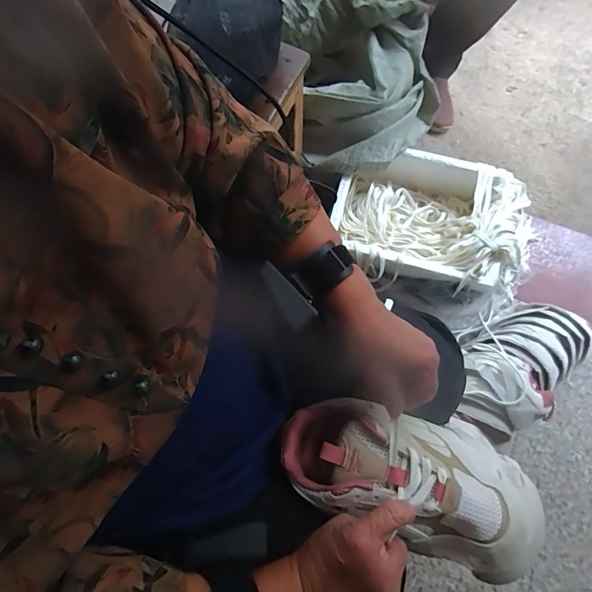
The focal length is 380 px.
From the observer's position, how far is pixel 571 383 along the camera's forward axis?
849mm

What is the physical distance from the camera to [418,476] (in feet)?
1.201

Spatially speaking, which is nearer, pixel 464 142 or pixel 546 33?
pixel 464 142

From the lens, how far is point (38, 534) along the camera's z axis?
8.39 inches

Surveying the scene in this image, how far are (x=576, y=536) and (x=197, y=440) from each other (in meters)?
0.869

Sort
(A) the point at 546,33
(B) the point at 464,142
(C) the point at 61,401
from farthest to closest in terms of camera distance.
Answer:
1. (A) the point at 546,33
2. (B) the point at 464,142
3. (C) the point at 61,401

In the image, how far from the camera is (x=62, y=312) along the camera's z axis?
0.688 ft

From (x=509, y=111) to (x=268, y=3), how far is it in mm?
881

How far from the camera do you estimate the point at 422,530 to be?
1.205 ft

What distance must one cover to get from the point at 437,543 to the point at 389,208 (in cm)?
63.0

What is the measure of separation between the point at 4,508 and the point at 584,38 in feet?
5.711

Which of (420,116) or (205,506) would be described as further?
(420,116)

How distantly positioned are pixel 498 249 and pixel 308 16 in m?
0.646

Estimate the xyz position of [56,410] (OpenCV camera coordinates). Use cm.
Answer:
(-13.2, 6.3, 20.9)

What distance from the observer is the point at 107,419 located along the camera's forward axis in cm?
23.0

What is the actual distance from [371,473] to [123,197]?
1.056 feet

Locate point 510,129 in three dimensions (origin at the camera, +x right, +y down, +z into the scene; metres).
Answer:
(0.600, -0.465, 1.061)

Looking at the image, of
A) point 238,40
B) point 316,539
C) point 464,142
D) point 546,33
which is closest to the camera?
point 316,539

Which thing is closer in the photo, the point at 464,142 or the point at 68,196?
the point at 68,196

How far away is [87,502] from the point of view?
0.774 ft

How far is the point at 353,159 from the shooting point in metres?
0.768

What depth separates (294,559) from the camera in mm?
337

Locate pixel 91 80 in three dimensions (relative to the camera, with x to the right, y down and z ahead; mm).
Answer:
(-103, -109, 192)
